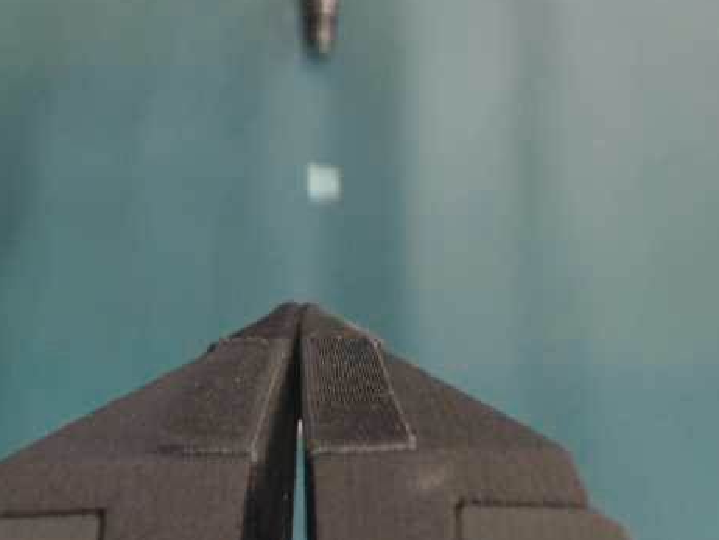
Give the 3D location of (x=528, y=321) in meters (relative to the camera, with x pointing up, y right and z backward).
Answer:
(-0.020, 0.065, -0.382)

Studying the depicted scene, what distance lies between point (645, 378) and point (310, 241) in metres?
0.14

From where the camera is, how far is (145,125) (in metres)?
0.39

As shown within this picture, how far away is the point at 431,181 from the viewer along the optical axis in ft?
1.31

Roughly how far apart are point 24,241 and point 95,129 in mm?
53

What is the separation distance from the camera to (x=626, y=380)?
1.233ft

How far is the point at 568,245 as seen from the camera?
1.294ft

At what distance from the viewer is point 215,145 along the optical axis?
0.39m

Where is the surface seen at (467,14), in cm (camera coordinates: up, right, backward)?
(10.6, 4.5, -41.5)

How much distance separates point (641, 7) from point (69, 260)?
257mm

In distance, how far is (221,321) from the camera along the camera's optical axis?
0.37 metres

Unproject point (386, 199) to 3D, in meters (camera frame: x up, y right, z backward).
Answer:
(0.028, 0.011, -0.395)

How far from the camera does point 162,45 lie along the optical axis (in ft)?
1.33

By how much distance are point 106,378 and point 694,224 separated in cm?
23.6

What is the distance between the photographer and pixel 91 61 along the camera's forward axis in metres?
0.40

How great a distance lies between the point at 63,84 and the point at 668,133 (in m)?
0.25

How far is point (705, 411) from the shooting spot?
0.37m

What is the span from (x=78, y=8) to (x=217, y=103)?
72 mm
